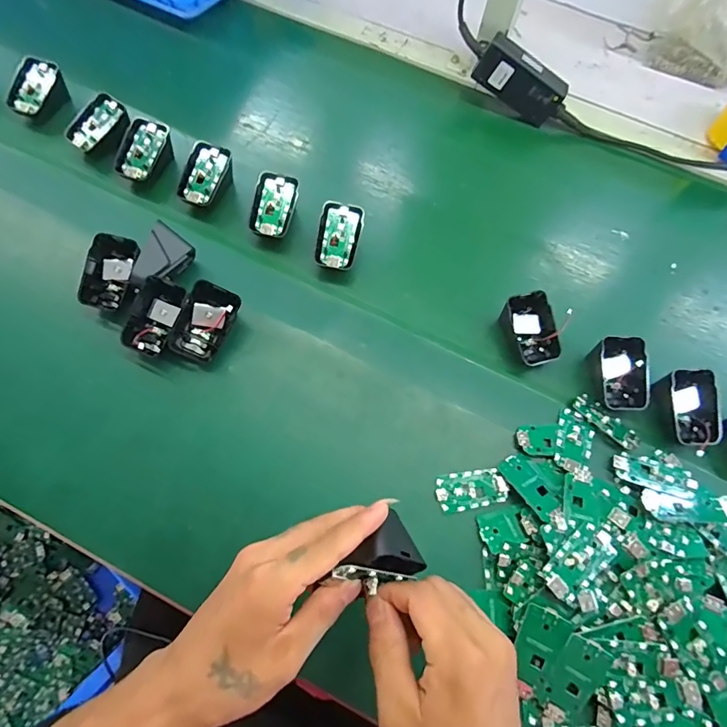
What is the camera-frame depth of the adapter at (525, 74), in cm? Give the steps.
Opposite edges: (482, 53), (557, 112)
Actual size across the view ~ 12.0 cm
Size in pixels = sqrt((557 - 482)**2 + (112 - 53)**2) = 95 px
Focal length ~ 440 px
Depth = focal length * actual size / size in pixels = 440 * 12.0 / 95 = 55.6 cm
